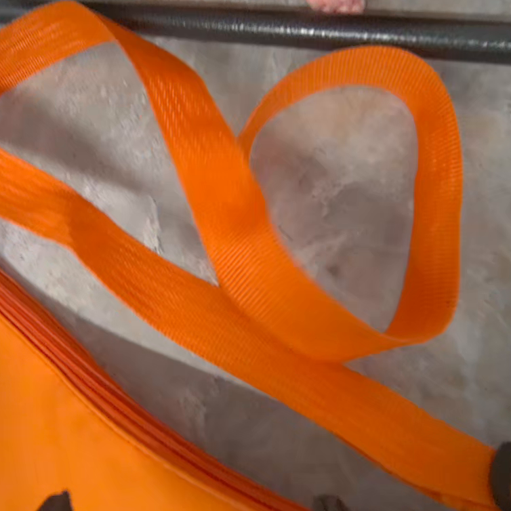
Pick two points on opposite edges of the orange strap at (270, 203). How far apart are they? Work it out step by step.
Real span ~ 12.7 cm
Edges: (189, 349), (358, 48)
Span in pixels = sqrt((358 - 189)**2 + (349 - 48)**2) = 345 px
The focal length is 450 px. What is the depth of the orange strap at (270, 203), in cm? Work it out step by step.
Distance from the camera = focal length * real span / span in pixels = 450 * 12.7 / 345 = 16.6 cm
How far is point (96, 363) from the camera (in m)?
0.189
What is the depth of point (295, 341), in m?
0.148
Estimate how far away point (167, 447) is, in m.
0.155
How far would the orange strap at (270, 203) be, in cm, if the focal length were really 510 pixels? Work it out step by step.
Distance from the camera = focal length * real span / span in pixels = 510 * 12.7 / 345 = 18.8 cm
